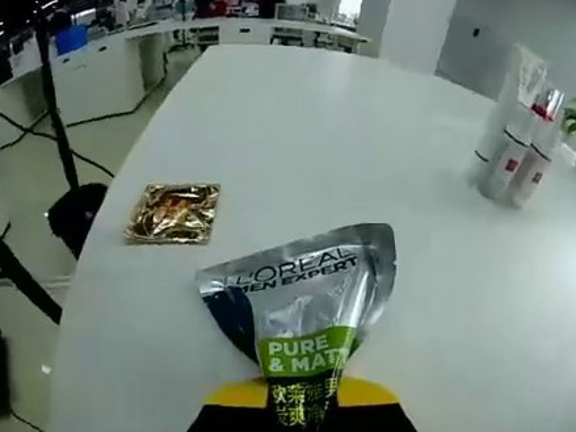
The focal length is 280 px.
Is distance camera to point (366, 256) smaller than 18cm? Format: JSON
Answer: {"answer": true}
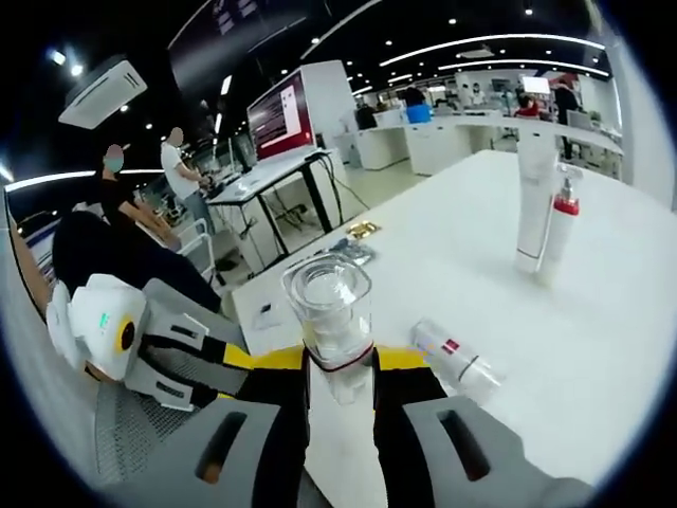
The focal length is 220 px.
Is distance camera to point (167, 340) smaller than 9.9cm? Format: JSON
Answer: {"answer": false}
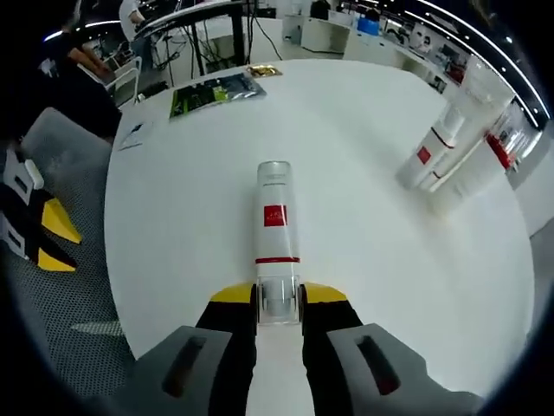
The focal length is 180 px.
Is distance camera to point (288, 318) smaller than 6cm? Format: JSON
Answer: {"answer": false}
